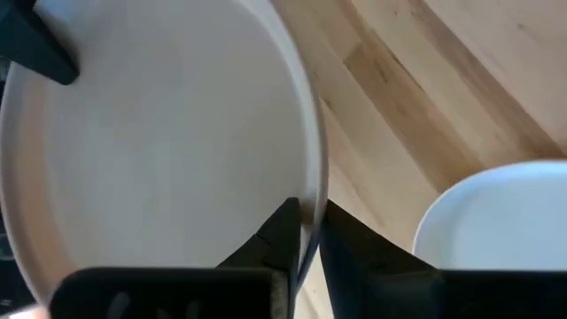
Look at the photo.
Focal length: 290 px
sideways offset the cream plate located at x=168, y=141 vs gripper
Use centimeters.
It comes to 7.1 cm left.

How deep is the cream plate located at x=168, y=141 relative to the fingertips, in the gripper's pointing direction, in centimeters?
It's 4.6 cm.

